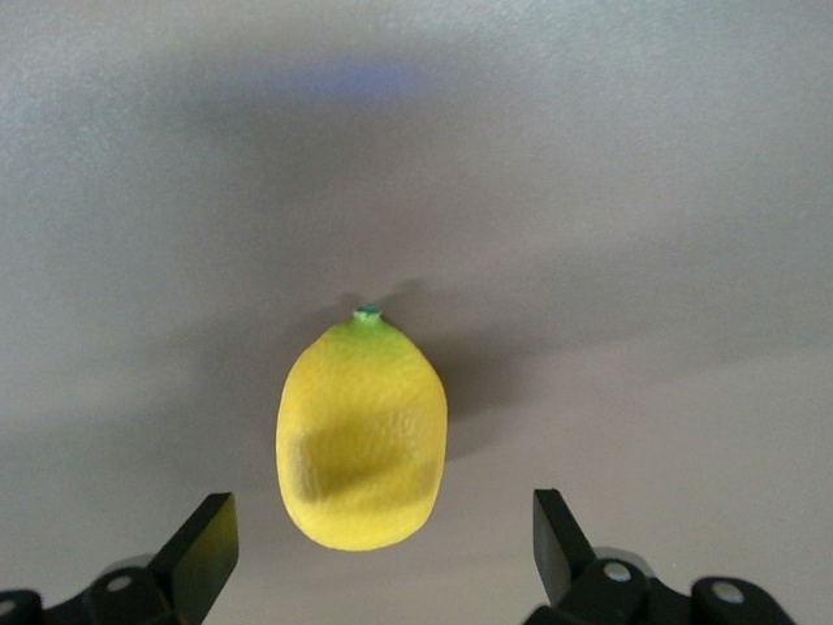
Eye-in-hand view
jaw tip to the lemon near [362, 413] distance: 3 cm
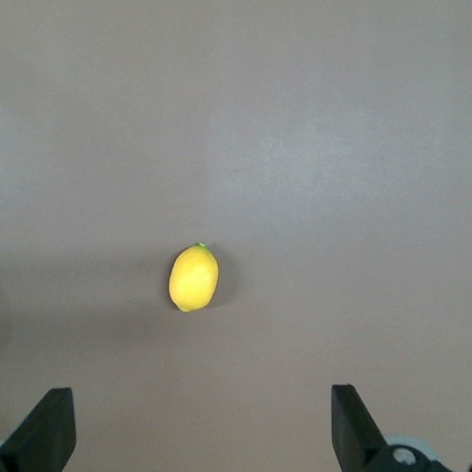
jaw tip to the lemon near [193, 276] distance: 40 cm
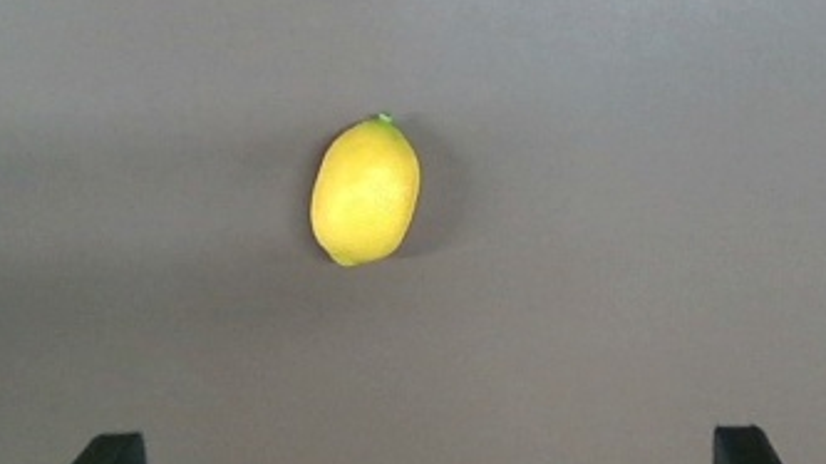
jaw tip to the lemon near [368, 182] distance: 40 cm
